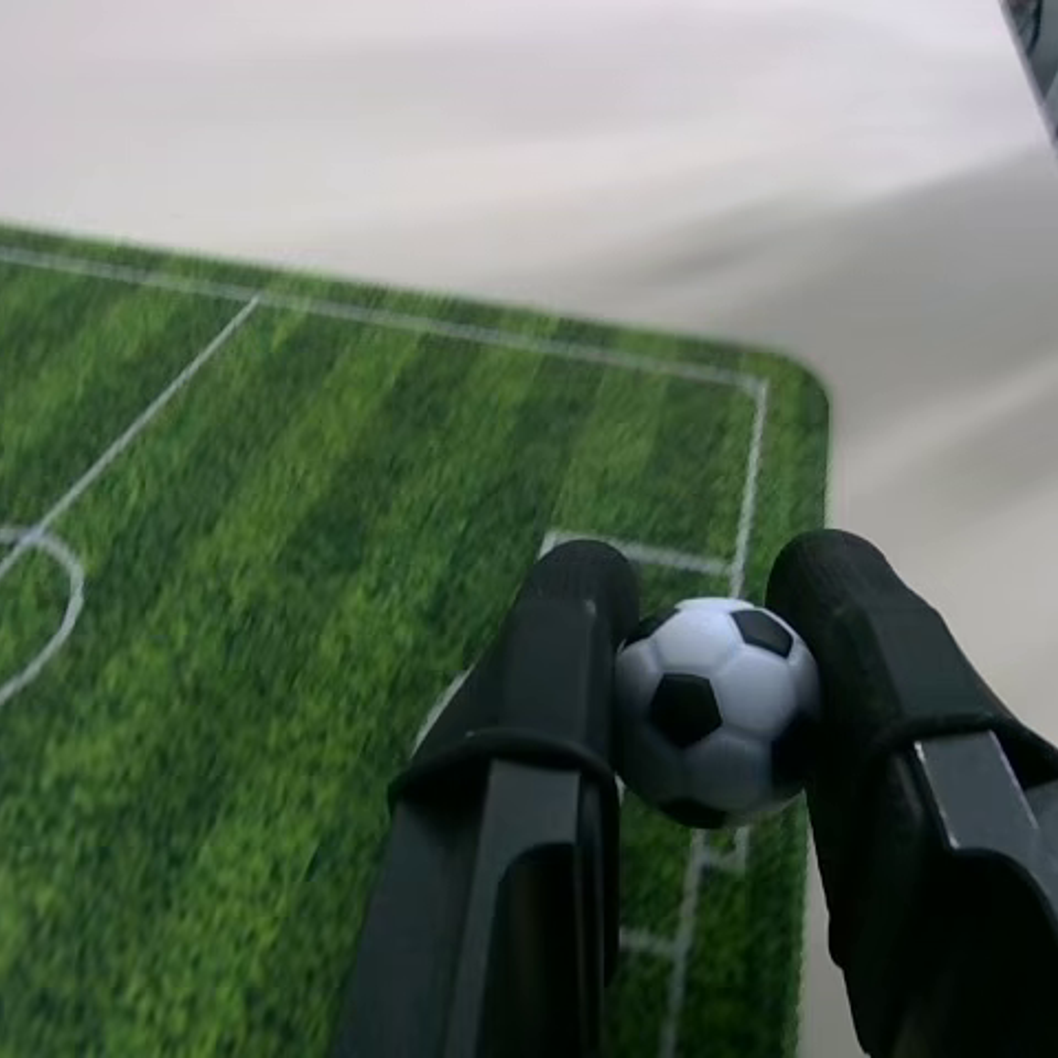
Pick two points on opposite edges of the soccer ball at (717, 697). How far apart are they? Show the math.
Physical size: about 2.1 cm
Endpoints: (717, 600), (717, 827)
Apparent size = 827 - 600 = 227 px
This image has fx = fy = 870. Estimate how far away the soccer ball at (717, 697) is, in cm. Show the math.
Depth = focal length * physical size / apparent size = 870 * 2.1 / 227 = 8.0 cm
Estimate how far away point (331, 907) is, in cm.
9.8
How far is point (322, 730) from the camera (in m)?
0.114
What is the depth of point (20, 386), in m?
0.166
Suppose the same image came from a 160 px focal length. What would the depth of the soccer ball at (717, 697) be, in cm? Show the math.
Depth = focal length * physical size / apparent size = 160 * 2.1 / 227 = 1.5 cm
